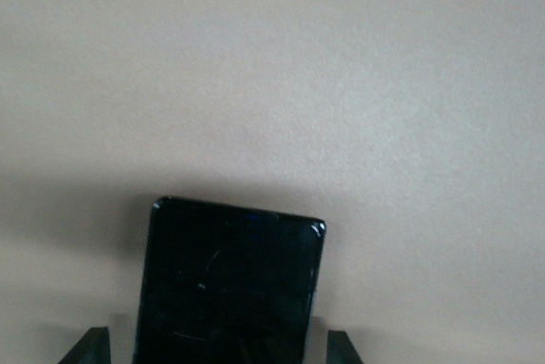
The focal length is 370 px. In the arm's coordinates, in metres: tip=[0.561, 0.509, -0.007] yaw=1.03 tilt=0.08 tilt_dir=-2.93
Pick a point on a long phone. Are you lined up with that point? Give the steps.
Long phone: at (224, 315)
Spot straight below the gripper: (221, 337)
Offset right in the image ≈ 0.002 m
Offset up in the image ≈ 0.014 m
Image right, in the arm's axes = (cos(yaw), sin(yaw)) = (cos(1.03), sin(1.03)) = (0.515, 0.857)
Image up, in the arm's axes = (-sin(yaw), cos(yaw)) = (-0.857, 0.515)
Move = offset right × image right + offset up × image up = 0.002 × (0.515, 0.857) + 0.014 × (-0.857, 0.515) = (-0.011, 0.009) m
New position = tip + move = (0.561, 0.509) + (-0.011, 0.009) = (0.550, 0.518) m
Length of the move = √((-0.011)² + 0.009²) = 0.014 m
Lined up (within 0.02 m)? 0.014 < 0.02, so yes
